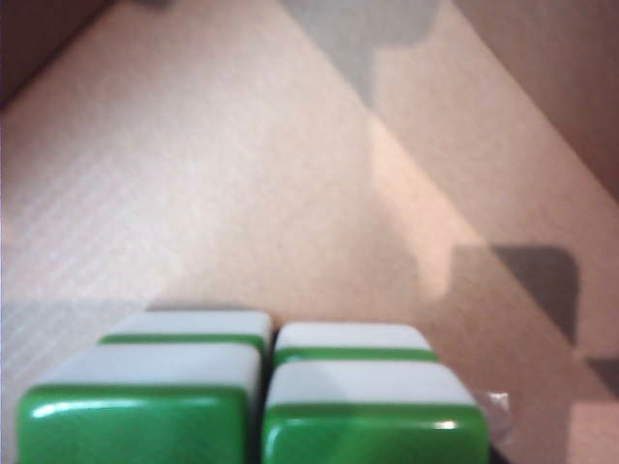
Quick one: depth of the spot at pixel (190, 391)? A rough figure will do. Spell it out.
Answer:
six centimetres
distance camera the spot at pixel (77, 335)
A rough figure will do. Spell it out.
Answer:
eleven centimetres
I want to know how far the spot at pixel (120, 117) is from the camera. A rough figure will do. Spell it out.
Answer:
ten centimetres
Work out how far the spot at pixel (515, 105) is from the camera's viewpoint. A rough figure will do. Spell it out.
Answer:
ten centimetres
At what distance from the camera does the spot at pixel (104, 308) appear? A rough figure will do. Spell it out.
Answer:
ten centimetres
